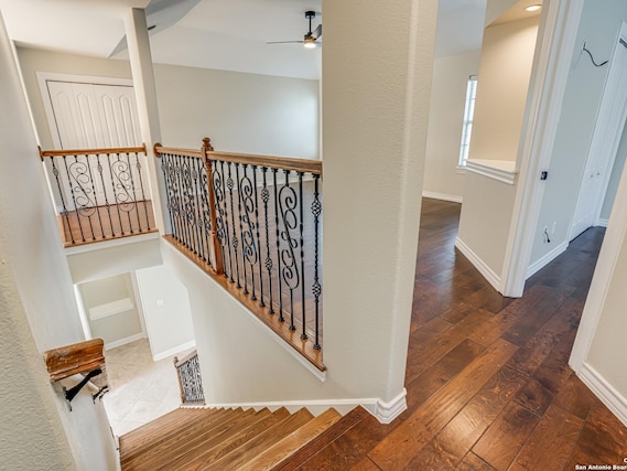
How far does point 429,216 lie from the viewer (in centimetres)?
476

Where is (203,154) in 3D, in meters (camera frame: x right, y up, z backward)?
(-0.85, 0.62, -2.52)

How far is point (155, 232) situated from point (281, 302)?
259 centimetres

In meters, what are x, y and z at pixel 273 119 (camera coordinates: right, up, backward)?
(-0.78, 2.29, -6.42)

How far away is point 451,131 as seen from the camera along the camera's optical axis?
5620 mm

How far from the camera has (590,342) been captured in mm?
1570

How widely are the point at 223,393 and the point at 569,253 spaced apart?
3814 millimetres

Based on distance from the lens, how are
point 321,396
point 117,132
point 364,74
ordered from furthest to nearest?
point 117,132, point 321,396, point 364,74

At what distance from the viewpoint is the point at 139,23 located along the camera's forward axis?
3062mm

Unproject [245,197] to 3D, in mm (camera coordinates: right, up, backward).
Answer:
(-445, 244, -2121)

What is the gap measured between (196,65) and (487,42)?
427cm

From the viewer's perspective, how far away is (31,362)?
615 mm

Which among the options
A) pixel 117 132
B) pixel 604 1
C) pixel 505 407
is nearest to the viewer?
pixel 505 407

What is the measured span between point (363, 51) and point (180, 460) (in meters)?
2.49

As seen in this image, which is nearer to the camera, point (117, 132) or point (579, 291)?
point (579, 291)

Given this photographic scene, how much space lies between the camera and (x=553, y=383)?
5.19 feet

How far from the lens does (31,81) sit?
13.8 ft

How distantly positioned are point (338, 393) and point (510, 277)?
1.60m

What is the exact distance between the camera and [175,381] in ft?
18.5

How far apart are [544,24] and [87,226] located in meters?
4.99

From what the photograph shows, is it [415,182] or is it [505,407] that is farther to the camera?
[505,407]

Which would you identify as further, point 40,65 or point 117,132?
point 117,132

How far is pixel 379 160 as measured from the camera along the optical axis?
1.14 meters
